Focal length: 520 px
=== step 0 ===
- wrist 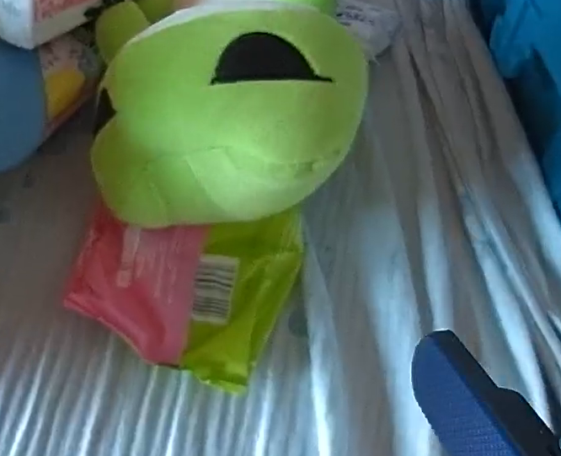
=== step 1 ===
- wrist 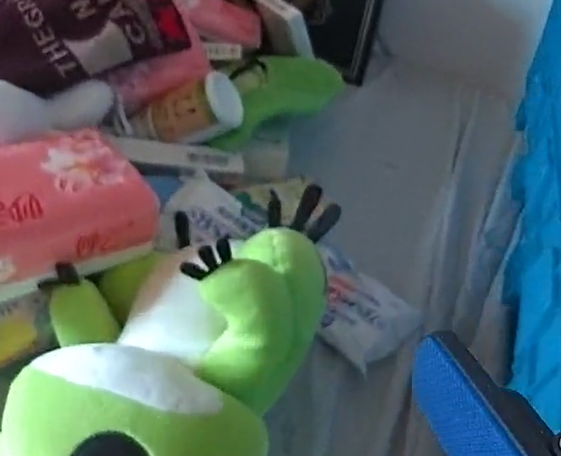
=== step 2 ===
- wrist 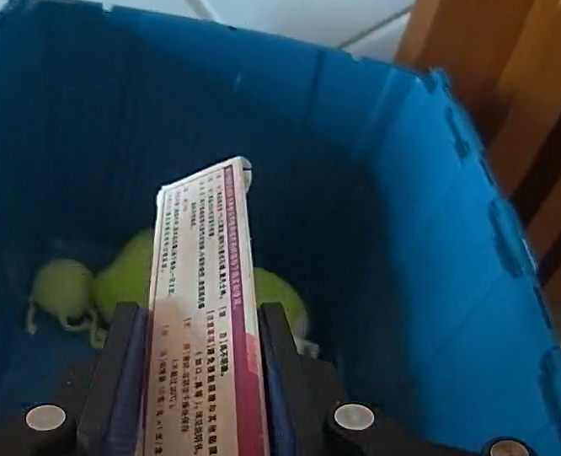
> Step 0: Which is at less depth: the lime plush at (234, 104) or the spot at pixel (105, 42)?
It's the lime plush at (234, 104).
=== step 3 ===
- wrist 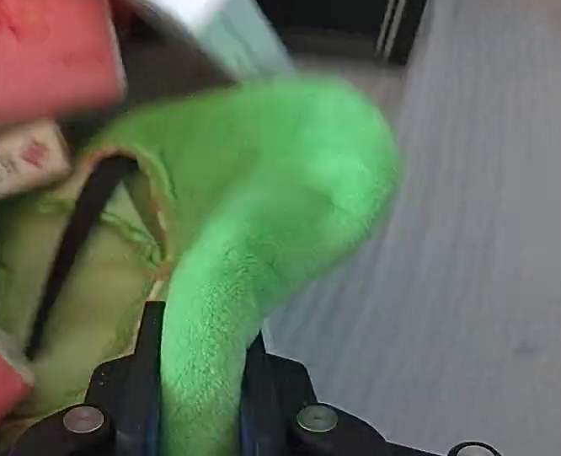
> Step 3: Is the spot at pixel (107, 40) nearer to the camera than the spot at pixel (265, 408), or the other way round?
The spot at pixel (265, 408), it seems.
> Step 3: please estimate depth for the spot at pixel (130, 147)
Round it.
I'd estimate 17 centimetres.
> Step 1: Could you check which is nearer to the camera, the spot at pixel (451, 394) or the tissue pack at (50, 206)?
The spot at pixel (451, 394) is closest.
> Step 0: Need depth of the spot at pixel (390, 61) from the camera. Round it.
39 centimetres, roughly.
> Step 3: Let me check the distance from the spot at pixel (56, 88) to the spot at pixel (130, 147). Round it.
Around 3 centimetres, point to point.
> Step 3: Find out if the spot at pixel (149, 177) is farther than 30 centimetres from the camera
No
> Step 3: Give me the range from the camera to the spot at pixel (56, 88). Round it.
16 centimetres.
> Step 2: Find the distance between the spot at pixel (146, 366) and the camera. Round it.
10 centimetres from the camera.
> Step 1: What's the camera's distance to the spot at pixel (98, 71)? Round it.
I'd say 35 centimetres.
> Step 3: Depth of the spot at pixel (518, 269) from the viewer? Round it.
Close to 22 centimetres.
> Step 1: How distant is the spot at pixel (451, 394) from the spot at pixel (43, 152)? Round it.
Around 26 centimetres.
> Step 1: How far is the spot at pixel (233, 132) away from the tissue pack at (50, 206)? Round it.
About 21 centimetres, straight-line.
